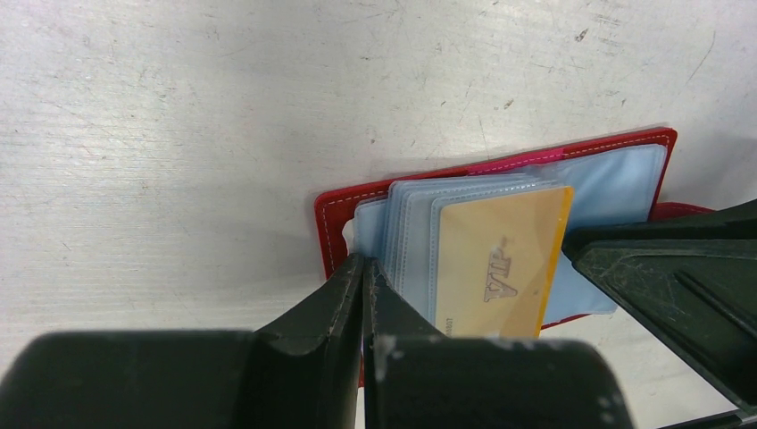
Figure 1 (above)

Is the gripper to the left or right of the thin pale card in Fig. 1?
left

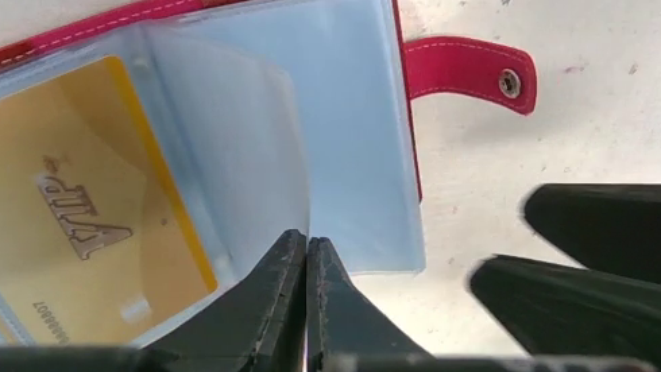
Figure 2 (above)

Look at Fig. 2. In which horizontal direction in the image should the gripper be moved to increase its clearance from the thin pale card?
right

